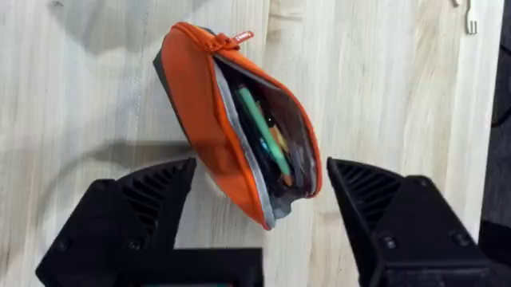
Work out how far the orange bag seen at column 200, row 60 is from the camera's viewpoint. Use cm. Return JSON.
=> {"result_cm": 25.8}
